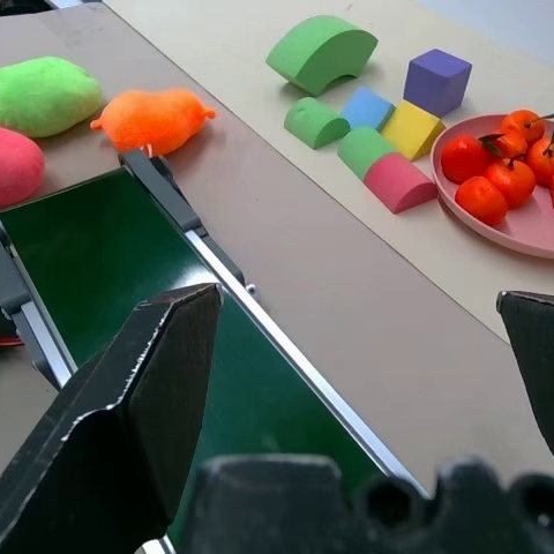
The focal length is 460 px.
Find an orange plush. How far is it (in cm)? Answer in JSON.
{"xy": [155, 118], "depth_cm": 38.3}
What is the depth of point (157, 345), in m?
0.066
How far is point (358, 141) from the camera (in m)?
0.416
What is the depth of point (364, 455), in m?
0.194
